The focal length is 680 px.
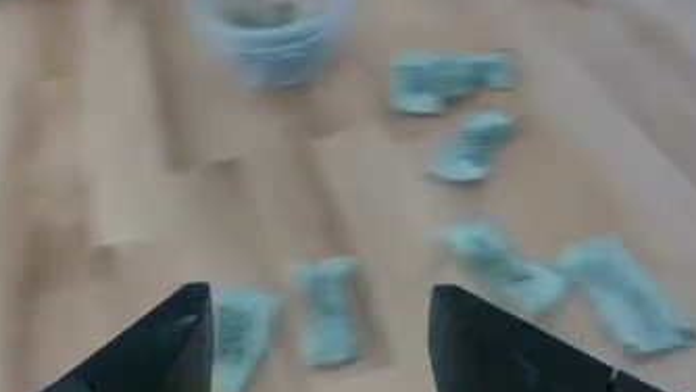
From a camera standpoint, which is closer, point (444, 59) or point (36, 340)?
point (36, 340)

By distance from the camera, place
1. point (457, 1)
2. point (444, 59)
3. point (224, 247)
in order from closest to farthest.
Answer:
point (224, 247)
point (444, 59)
point (457, 1)

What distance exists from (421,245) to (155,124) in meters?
0.188

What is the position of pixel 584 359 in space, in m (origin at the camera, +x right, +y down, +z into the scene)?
(0.027, 0.019, 0.082)

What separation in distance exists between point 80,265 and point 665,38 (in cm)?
38.5

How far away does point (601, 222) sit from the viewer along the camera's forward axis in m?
0.354

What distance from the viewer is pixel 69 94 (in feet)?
1.461

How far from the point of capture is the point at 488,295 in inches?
12.69

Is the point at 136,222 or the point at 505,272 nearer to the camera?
the point at 505,272

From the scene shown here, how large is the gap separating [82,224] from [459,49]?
267 millimetres

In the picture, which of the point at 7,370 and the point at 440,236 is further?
the point at 440,236

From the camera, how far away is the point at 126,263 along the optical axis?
34.4 cm

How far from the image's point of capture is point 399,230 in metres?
0.354

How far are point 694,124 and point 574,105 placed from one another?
63 millimetres

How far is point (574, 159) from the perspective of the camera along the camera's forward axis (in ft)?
1.262

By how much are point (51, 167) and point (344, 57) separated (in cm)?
20.5

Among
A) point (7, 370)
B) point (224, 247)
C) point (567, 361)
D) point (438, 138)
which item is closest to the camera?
point (567, 361)

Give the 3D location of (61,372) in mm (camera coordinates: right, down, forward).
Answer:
(-134, 83, 301)

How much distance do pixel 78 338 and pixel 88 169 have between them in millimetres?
121

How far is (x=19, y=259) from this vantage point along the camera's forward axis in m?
0.347

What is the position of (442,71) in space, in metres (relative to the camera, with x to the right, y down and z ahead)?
(0.058, -0.078, 0.436)

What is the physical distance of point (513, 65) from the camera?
44.4cm

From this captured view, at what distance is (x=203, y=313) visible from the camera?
0.302 ft
